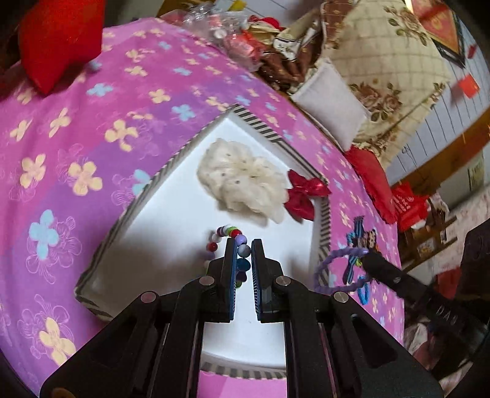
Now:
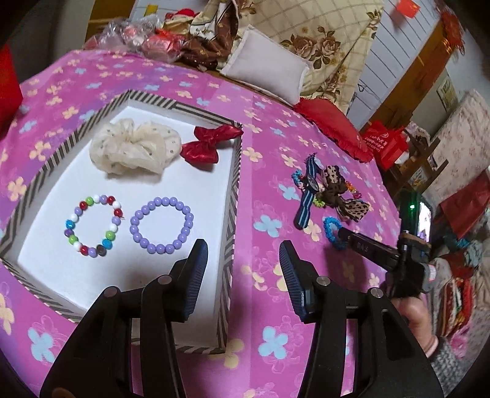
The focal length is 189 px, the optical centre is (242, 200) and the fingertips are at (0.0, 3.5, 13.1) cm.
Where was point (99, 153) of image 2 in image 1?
[218, 179]
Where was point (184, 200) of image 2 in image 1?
[286, 249]
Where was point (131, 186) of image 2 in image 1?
[242, 224]
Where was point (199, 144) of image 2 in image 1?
[297, 195]
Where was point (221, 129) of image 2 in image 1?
[313, 182]
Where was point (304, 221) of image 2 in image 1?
[349, 280]
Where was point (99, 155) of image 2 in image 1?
[217, 182]
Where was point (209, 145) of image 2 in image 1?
[304, 198]
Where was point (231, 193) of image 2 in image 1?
[319, 251]
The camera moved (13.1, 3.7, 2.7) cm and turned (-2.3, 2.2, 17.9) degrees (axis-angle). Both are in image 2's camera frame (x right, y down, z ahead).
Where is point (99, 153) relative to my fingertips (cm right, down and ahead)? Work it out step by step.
Same point in image 1: (218, 179)
Lens distortion: too large to triangulate
Depth ~ 17.5 cm
Right of the camera ~ -17.3 cm
Down from the camera ~ -5.7 cm
From the fingertips = (right, down, depth) - fingertips = (-17.3, -5.7, 17.5) - (0.0, 3.5, 13.1) = (-17.3, -9.2, 4.4) cm
Between the fingers? no
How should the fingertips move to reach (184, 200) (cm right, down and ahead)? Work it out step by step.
Same point in image 1: (286, 249)
Lens distortion: small
Without the rotation = (286, 249) rotated by (2.3, -2.2, -17.9) degrees = (290, 226)
Shift in x = 290 - 184 = 106 px
Pixels from centre = 290 - 242 = 48 px
Depth = (focal length * move right - pixels from centre * move ahead) / shift = (189 * 13.1 - 48 * 2.7) / 106 = (2475.9 - 129.6) / 106 = 2346.3 / 106 = 22.1 cm
Right of the camera ~ -7.0 cm
Down from the camera ~ 0.0 cm
From the fingertips = (right, down, depth) - fingertips = (-7.0, 0.0, 22.1) - (0.0, 3.5, 13.1) = (-7.0, -3.5, 9.0) cm
Between the fingers? no
